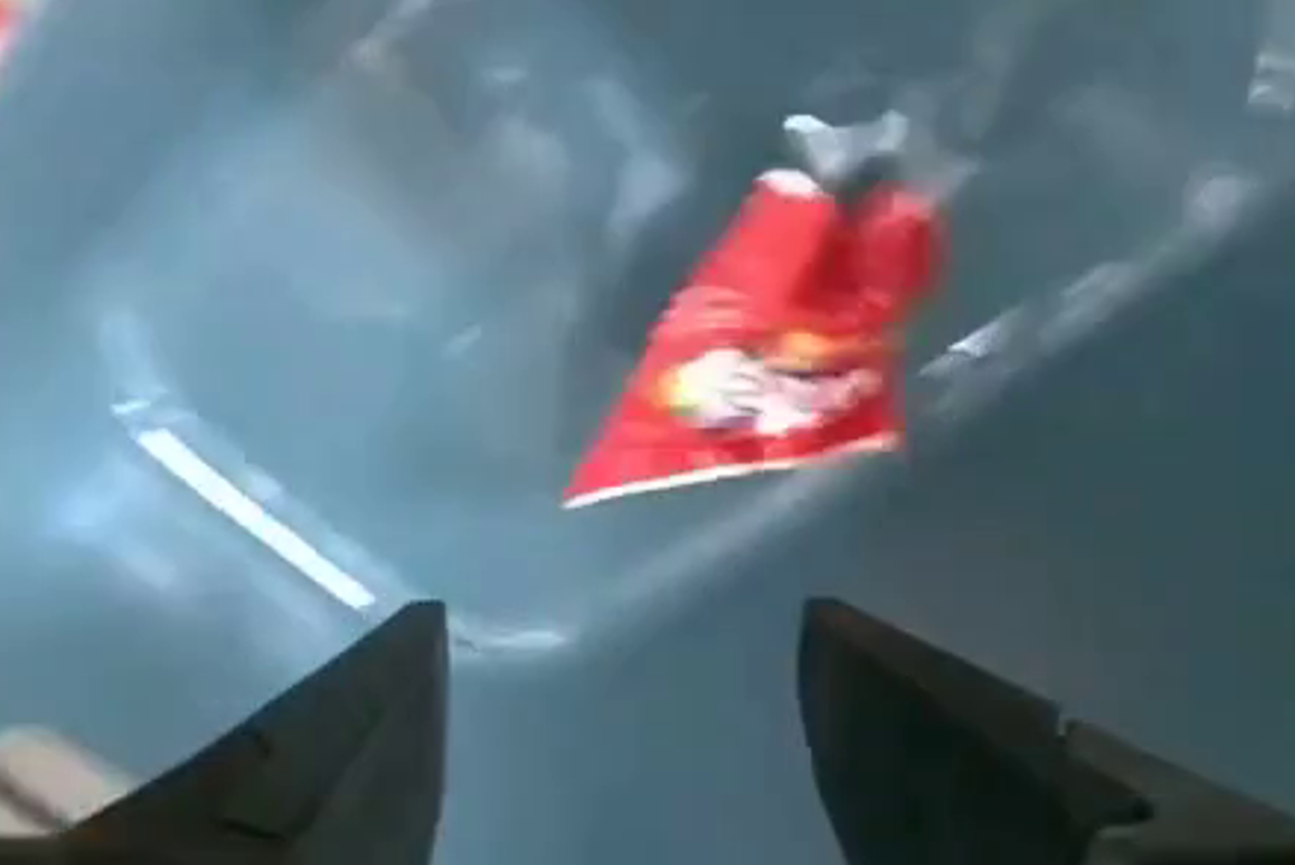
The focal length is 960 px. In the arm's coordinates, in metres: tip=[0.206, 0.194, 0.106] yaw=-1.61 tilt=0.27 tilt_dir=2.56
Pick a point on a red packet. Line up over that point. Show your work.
Red packet: at (768, 376)
Where the gripper would land: (671, 317)
Error right in the picture ≈ 0.019 m
Error up in the picture ≈ -0.011 m
Picture right, in the arm's axes = (cos(yaw), sin(yaw)) = (cos(-1.61), sin(-1.61)) = (-0.039, -0.999)
Picture up, in the arm's axes = (-sin(yaw), cos(yaw)) = (0.999, -0.039)
Move = error right · picture right + error up · picture up = 0.019 · (-0.039, -0.999) + (-0.011) · (0.999, -0.039) = (-0.012, -0.019) m
Target = tip + move = (0.206, 0.194) + (-0.012, -0.019) = (0.194, 0.175) m
Distance to move = √((-0.012)² + (-0.019)²) = 0.022 m
Lined up to begin with (within 0.02 m)? 0.022 ≥ 0.02, so no
